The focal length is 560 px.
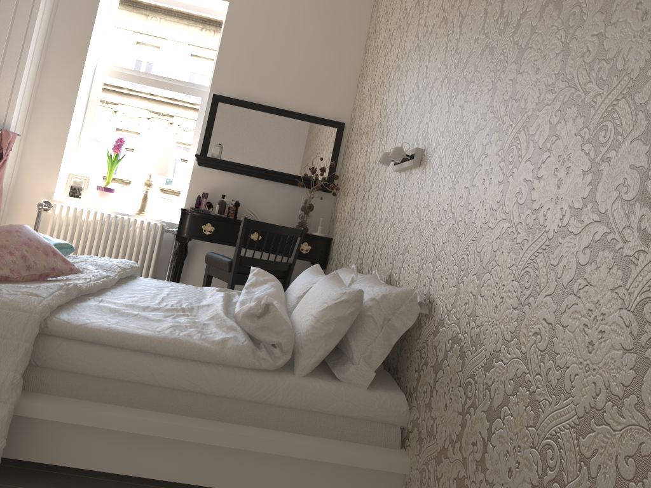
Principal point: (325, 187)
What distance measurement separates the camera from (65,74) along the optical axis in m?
4.24

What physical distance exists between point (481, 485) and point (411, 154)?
1311 mm

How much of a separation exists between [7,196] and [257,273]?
8.04 feet

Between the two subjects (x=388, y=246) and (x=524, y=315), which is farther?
(x=388, y=246)

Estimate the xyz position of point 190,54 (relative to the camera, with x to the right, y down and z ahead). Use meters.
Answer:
(-1.12, -1.10, 4.64)

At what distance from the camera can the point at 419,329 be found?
1796mm

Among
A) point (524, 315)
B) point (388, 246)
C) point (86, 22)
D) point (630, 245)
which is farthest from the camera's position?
point (86, 22)

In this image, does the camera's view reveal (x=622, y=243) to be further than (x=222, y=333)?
No

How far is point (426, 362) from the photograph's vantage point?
1.67m

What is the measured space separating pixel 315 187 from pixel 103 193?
1.63 m

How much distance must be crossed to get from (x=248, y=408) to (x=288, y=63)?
10.7 feet

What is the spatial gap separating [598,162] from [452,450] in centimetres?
80

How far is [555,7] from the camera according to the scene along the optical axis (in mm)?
1312

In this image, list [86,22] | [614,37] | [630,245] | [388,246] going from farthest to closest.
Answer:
[86,22]
[388,246]
[614,37]
[630,245]

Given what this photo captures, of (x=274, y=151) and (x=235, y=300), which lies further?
(x=274, y=151)

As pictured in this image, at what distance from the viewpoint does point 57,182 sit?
420 centimetres

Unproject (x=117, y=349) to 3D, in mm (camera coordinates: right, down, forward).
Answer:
(-605, 472, 1630)

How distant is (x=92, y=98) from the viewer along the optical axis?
4490mm

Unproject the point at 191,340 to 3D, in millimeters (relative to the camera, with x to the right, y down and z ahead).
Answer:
(-398, 455, 1669)

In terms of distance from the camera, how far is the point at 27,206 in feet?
13.7

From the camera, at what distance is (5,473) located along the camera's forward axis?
164cm

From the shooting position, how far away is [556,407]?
0.99 m

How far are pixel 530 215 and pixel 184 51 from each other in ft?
13.0
